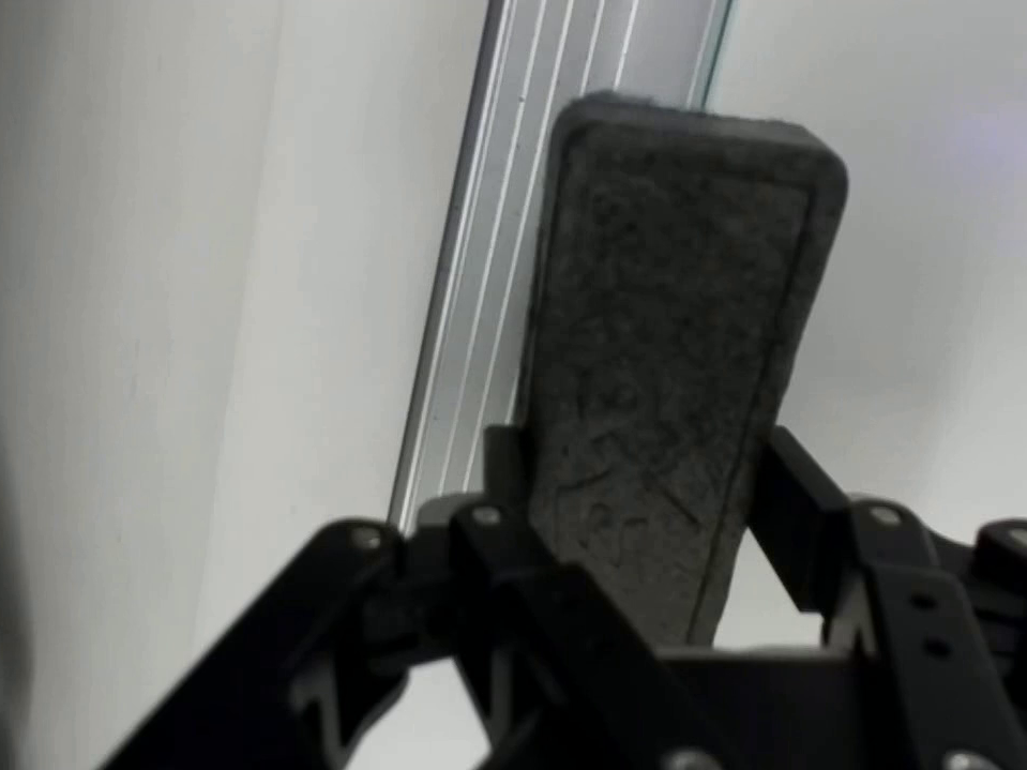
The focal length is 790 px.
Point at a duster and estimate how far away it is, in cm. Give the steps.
Position in the image: (665, 289)
Endpoints: (525, 355), (783, 393)
Size in the image = sqrt((783 - 525)^2 + (393 - 355)^2) = 261 px
Actual size ≈ 5.2 cm
Depth = focal length * actual size / size in the image = 790 * 5.2 / 261 = 15.7 cm
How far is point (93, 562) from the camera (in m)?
0.682
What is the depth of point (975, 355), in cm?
22.8
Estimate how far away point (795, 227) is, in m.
0.146
